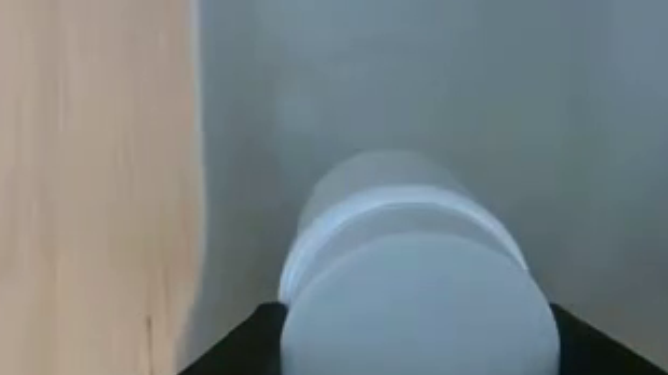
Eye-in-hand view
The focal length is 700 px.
which is deeper the spot at (x=410, y=48) or the white pill bottle near (x=421, y=350)
[1] the white pill bottle near (x=421, y=350)
[2] the spot at (x=410, y=48)

[2]

What's the range from the camera to the spot at (x=472, y=167)?
[1] 57.4 cm
[2] 19.2 cm
[3] 33.2 cm

[2]

depth of the spot at (x=653, y=279)
[1] 18.7 cm
[2] 11.4 cm

[1]

What's the camera's distance to the spot at (x=287, y=72)?
[1] 39.2 cm
[2] 19.5 cm

[2]

Roughly how far is the spot at (x=653, y=279) from the white pill bottle near (x=421, y=350) in the actual scene?
[1] 23.0 cm
[2] 7.0 cm
[3] 12.7 cm
[4] 41.6 cm

[3]

